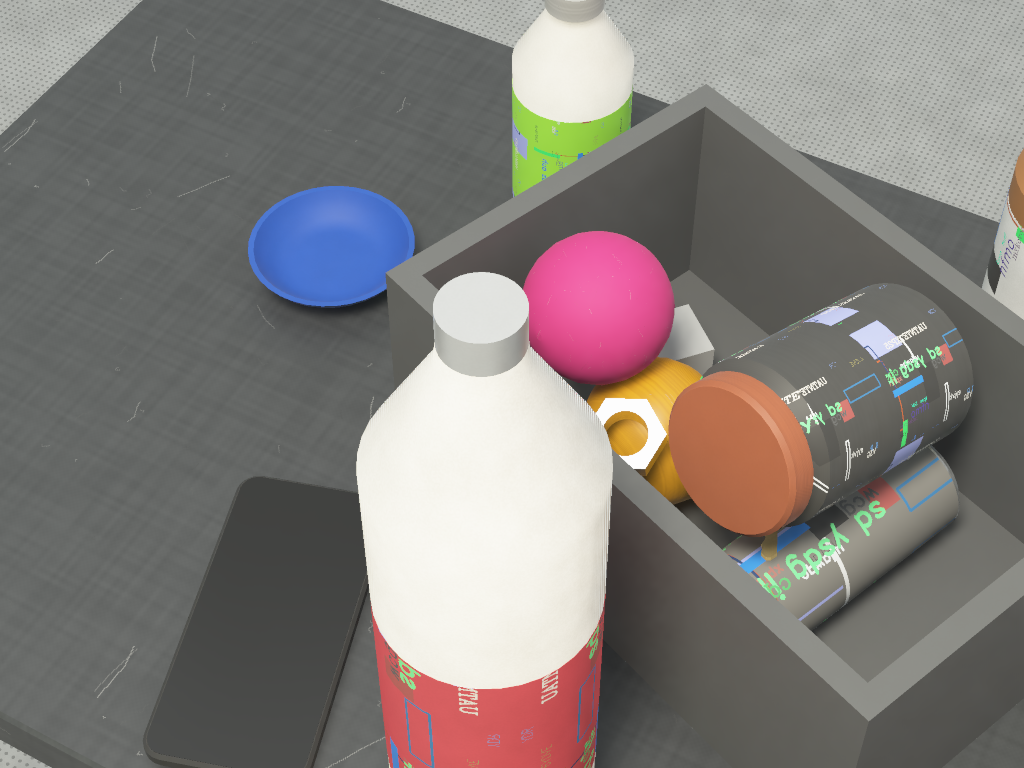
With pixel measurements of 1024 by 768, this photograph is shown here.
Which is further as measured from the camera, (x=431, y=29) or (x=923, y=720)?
(x=431, y=29)

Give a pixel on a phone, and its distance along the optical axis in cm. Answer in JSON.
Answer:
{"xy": [265, 632], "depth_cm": 87.0}

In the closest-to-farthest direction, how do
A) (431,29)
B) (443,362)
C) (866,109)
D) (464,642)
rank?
1. (443,362)
2. (464,642)
3. (431,29)
4. (866,109)

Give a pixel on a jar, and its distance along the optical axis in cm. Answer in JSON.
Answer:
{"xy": [820, 409], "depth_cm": 77.9}

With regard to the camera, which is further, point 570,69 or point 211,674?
point 570,69

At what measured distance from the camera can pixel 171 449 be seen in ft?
3.111

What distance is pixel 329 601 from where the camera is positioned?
88.0 centimetres

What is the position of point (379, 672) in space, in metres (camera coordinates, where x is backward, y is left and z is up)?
(-0.733, 0.051, -0.112)

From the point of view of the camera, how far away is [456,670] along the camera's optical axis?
2.213 feet

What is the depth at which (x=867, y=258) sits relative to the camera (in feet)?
2.917

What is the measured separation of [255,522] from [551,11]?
288mm

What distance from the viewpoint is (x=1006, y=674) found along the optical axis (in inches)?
31.80

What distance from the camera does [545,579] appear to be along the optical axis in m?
0.637

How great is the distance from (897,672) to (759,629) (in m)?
0.056

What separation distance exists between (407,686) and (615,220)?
0.319 metres

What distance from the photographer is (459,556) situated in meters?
0.622

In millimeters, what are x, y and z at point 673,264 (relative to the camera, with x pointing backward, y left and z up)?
(-1006, -86, 63)

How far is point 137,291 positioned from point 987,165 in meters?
1.529

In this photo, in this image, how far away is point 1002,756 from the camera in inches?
32.95
